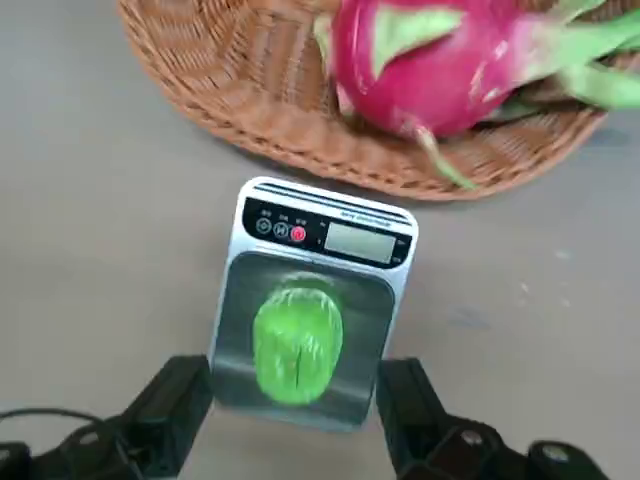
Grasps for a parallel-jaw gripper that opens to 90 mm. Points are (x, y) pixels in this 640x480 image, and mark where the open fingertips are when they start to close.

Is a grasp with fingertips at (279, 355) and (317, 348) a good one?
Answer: No

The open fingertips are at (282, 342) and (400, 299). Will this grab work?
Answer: No

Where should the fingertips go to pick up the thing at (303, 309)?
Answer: [[237, 336], [355, 342]]

